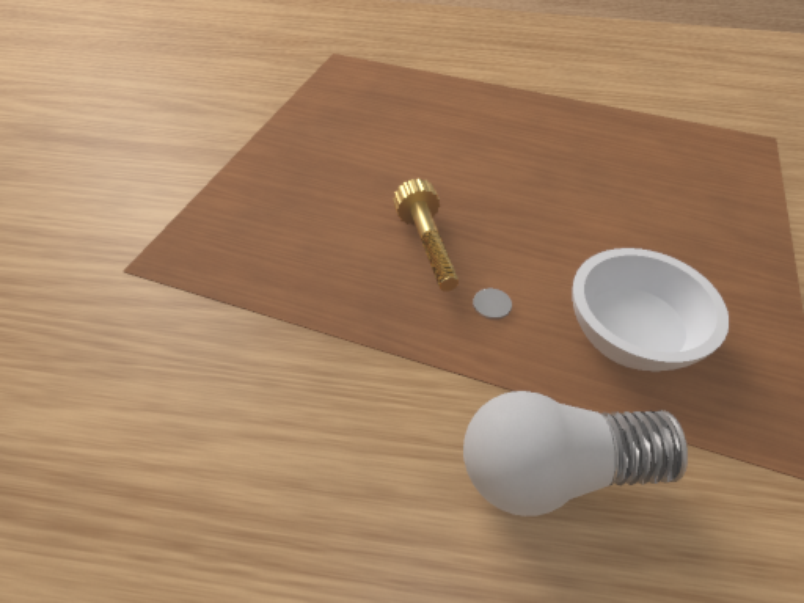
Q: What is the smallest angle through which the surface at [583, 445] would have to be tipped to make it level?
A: 26 deg
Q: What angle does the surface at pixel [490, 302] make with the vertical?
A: 90 deg
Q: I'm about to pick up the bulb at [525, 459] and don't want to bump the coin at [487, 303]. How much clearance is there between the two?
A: 58 millimeters
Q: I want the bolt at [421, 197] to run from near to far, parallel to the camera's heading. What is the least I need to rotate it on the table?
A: 15 deg
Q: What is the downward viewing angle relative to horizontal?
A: 49 deg
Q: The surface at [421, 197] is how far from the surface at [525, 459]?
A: 160 millimeters
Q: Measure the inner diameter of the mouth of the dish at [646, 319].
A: 57 millimeters
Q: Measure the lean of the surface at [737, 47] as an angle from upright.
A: 90 deg
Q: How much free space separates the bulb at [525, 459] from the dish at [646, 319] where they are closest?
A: 26 millimeters
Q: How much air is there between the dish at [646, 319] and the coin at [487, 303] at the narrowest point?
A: 29 millimeters
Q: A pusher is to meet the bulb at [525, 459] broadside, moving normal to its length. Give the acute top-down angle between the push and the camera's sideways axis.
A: 86 deg
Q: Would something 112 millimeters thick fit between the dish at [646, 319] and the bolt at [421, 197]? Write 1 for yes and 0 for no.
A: 0
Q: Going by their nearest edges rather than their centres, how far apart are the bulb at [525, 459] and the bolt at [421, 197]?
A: 70 millimeters
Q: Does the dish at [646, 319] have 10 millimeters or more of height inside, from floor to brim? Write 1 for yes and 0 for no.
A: 1
